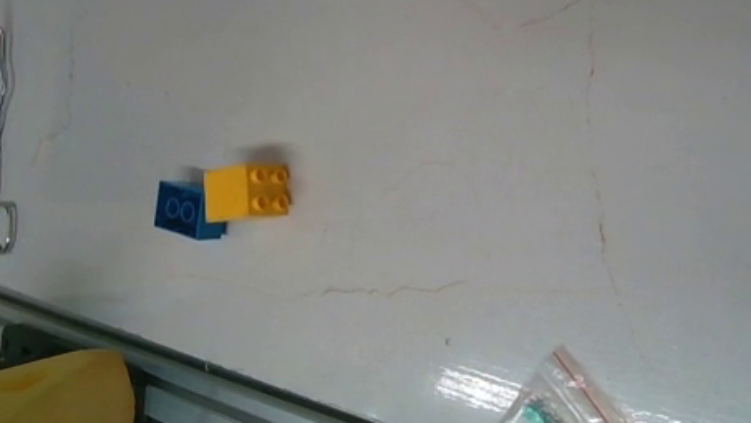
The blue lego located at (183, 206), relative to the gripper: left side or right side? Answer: Left.
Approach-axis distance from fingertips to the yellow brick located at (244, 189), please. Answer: 10.2 in.
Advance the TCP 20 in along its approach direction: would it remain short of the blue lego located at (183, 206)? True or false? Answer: False.
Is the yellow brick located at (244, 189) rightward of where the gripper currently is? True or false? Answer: False.
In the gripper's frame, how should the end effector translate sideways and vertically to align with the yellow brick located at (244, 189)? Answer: 4.7 in to the left and 4.6 in down.
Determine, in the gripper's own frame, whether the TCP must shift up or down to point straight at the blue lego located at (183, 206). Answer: Down.
